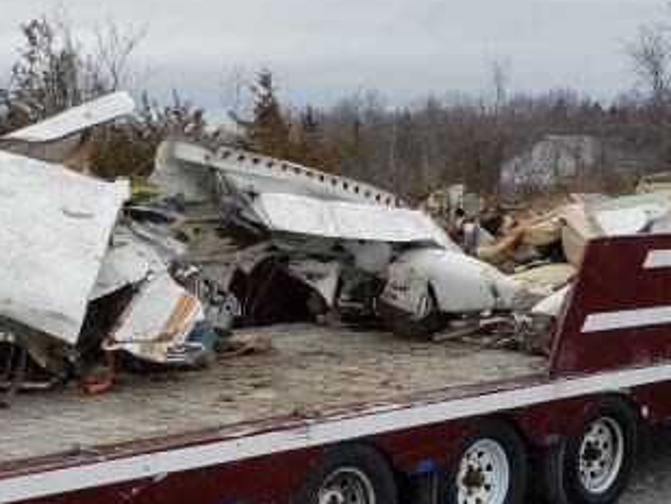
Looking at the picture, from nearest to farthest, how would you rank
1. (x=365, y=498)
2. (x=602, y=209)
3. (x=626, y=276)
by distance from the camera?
(x=365, y=498) → (x=626, y=276) → (x=602, y=209)

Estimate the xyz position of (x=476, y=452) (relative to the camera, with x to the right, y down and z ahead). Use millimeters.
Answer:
(675, 963, 6177)

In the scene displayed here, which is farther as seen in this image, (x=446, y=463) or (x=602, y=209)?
(x=602, y=209)

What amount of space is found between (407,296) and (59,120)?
7.63 feet

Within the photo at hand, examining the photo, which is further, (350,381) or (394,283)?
(394,283)

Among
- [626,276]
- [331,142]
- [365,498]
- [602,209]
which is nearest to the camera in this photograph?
[365,498]

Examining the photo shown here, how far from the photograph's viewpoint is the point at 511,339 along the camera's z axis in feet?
23.6

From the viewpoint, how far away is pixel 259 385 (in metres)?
6.05

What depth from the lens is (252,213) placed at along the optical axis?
7159mm

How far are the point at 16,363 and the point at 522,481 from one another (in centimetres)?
252

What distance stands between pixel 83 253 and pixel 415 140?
2645cm

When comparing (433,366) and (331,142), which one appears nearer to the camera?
(433,366)

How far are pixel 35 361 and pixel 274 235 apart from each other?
205 cm

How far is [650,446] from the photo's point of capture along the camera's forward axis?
28.6ft

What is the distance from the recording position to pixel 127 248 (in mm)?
6083

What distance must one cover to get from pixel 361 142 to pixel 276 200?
14.0 m

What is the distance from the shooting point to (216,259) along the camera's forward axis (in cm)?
739

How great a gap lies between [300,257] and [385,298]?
0.57m

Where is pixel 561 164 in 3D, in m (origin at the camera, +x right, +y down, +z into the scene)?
(6.08, -2.37, 35.20)

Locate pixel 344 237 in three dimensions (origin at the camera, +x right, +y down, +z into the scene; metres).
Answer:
(0.05, -0.08, 7.42)

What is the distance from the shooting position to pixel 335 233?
7300 millimetres

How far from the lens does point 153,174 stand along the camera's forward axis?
7.27 metres

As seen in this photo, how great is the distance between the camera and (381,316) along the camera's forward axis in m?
7.84
